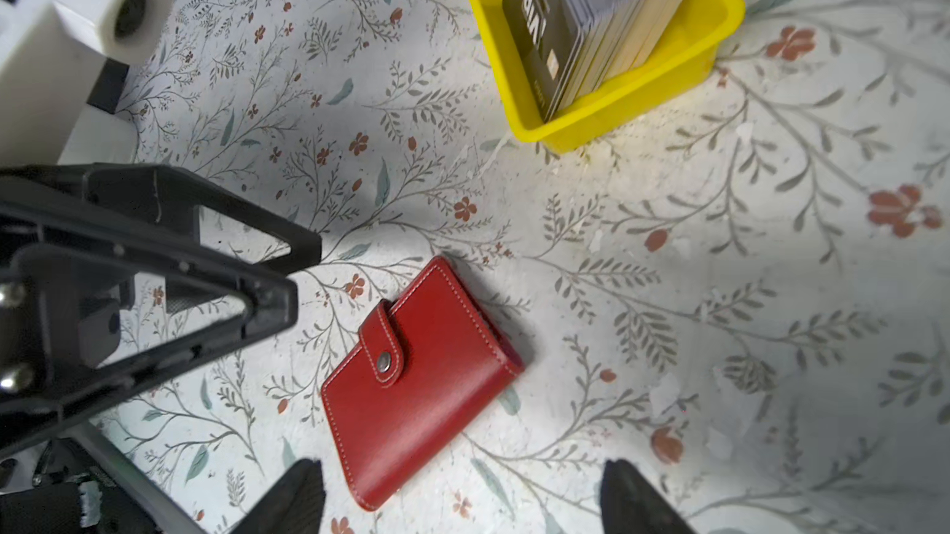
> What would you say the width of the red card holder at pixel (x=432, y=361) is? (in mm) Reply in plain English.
The breadth of the red card holder at pixel (x=432, y=361) is about 71 mm.
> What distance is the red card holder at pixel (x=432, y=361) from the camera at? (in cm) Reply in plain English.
Measured from the camera, the red card holder at pixel (x=432, y=361) is 20.4 cm away.
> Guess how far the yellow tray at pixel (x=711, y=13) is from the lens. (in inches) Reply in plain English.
The yellow tray at pixel (x=711, y=13) appears at a camera distance of 6.4 in.
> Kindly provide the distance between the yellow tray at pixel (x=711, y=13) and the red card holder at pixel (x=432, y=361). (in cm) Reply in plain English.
Between the yellow tray at pixel (x=711, y=13) and the red card holder at pixel (x=432, y=361), the distance is 18.4 cm.
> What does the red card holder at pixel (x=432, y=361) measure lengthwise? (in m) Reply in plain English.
Measured end to end, the red card holder at pixel (x=432, y=361) is approximately 0.105 m.
